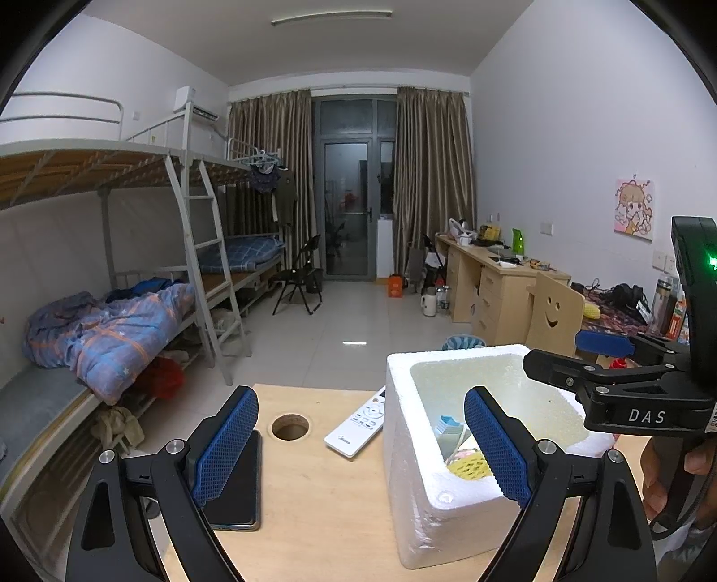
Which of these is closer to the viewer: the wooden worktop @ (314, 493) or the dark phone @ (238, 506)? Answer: the dark phone
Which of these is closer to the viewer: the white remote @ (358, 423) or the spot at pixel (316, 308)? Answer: the white remote @ (358, 423)
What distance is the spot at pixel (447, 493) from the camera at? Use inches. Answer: approx. 5.2 in
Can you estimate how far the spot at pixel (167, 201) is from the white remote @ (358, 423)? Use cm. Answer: approx. 297.2 cm
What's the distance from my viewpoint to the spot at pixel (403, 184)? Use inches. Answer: approx. 124.7 in
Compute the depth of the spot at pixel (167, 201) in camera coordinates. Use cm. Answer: approx. 216.3 cm
